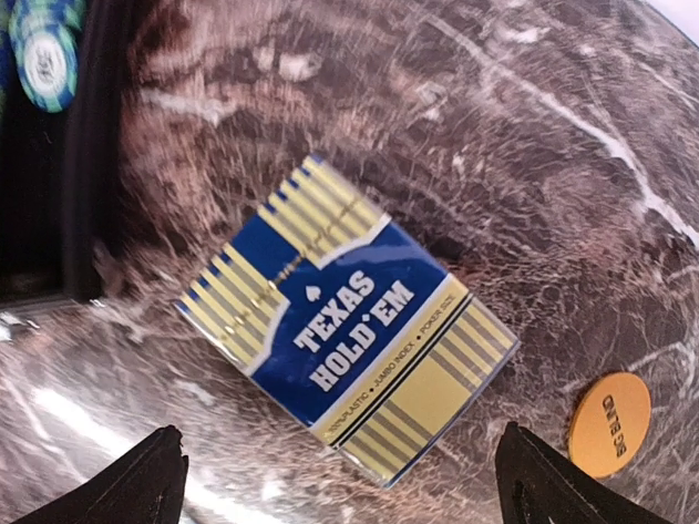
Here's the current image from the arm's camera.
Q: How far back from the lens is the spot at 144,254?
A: 0.129 meters
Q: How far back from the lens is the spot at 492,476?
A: 0.129 meters
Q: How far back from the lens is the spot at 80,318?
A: 0.126 meters
